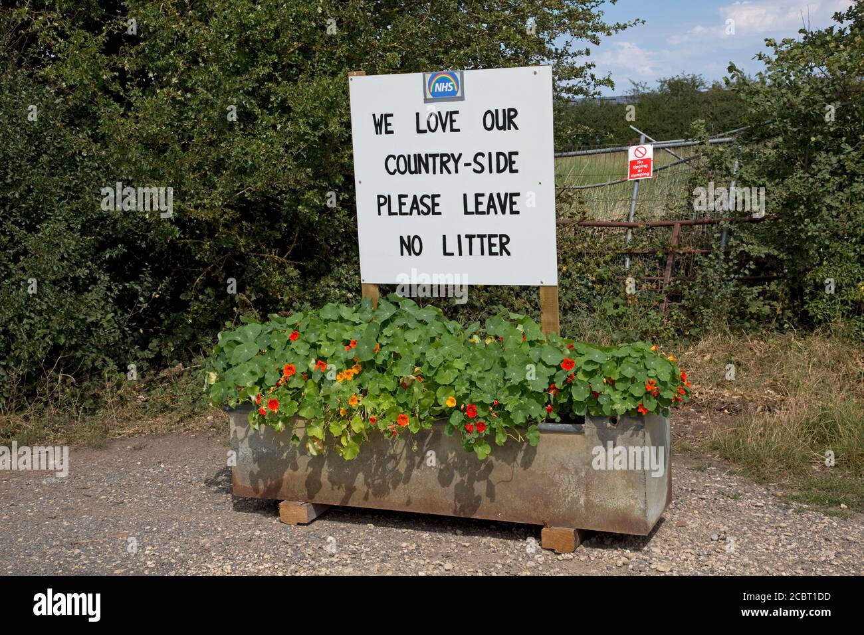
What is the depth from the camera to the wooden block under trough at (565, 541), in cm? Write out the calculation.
Edge pixels: (540, 533), (584, 539)
Physical size across the line of sight: about 20.4 cm
Size in the image = sqrt((584 - 540)^2 + (539 - 533)^2) = 44 px
Focal length: about 860 px
Distance = focal length * physical size / size in the image = 860 * 20.4 / 44 = 398.7 cm
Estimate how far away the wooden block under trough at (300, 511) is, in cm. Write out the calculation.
Edge pixels: (278, 505), (327, 509)
Physical size across the line of sight: about 25.3 cm
Size in the image = sqrt((327 - 278)^2 + (509 - 505)^2) = 49 px
Distance = focal length * physical size / size in the image = 860 * 25.3 / 49 = 444.0 cm
